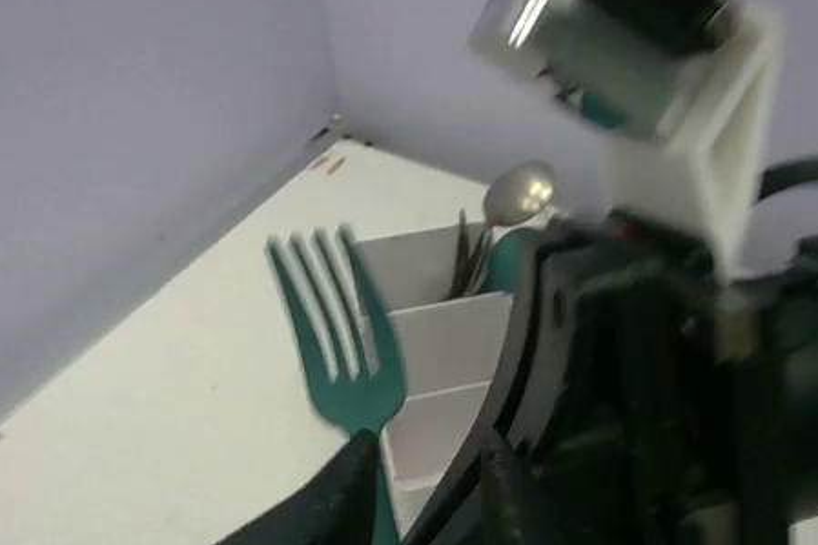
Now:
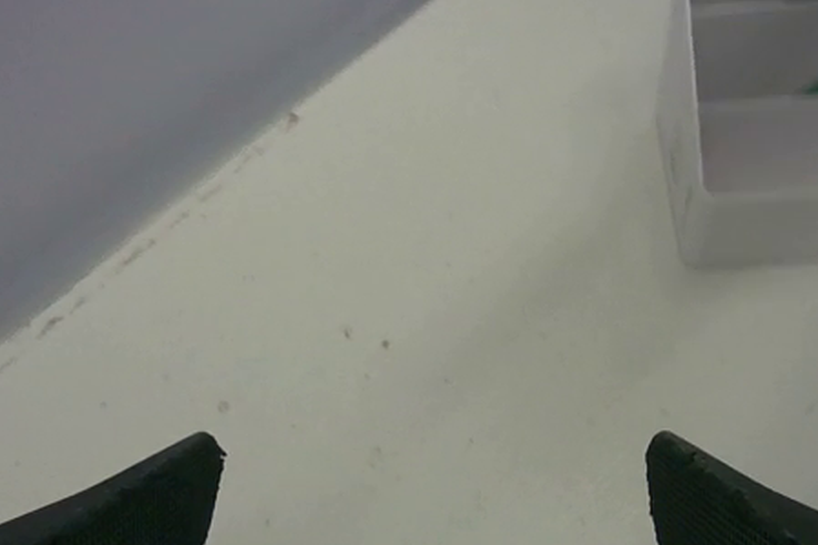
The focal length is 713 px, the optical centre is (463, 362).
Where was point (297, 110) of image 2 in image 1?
[3, 429]
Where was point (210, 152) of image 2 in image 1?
out of view
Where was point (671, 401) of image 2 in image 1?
out of view
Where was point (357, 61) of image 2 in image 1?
[71, 368]
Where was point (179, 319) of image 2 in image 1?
out of view
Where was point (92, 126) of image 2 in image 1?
out of view
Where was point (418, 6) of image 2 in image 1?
[136, 306]
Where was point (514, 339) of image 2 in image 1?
out of view
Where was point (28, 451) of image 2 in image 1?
out of view
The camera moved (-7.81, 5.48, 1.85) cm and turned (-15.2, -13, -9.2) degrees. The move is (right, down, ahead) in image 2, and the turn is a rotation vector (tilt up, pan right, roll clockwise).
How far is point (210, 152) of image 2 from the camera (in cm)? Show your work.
In image 1: out of view, so can't triangulate
Estimated depth ≈ 54.6 cm
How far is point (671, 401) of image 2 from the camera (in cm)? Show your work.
In image 1: out of view, so can't triangulate
Estimated depth ≈ 41.4 cm
